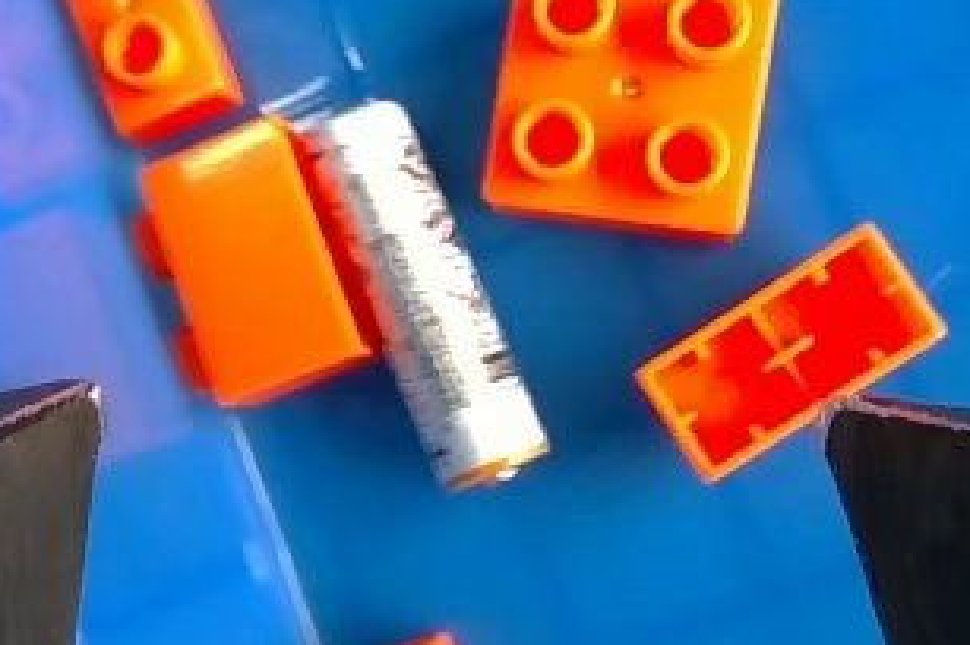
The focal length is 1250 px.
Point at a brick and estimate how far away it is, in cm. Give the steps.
Position in the image: (254, 260)
Endpoints: (200, 145), (300, 387)
Apparent span = √((300 − 200)² + (387 − 145)²) = 262 px
Actual span ≈ 3.2 cm
Distance = focal length × actual span ÷ apparent span = 1250 × 3.2 ÷ 262 = 15.3 cm
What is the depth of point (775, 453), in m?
0.150
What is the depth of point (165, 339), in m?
0.154
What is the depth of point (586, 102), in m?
0.149
